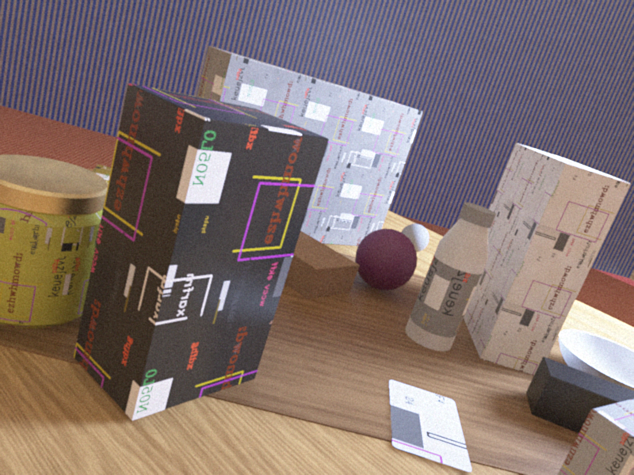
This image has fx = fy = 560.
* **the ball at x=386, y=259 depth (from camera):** 59.4 cm.
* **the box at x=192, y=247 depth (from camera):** 28.9 cm.
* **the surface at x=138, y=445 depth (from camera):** 29.6 cm.
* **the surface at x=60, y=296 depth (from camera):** 36.0 cm.
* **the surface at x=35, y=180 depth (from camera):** 34.7 cm.
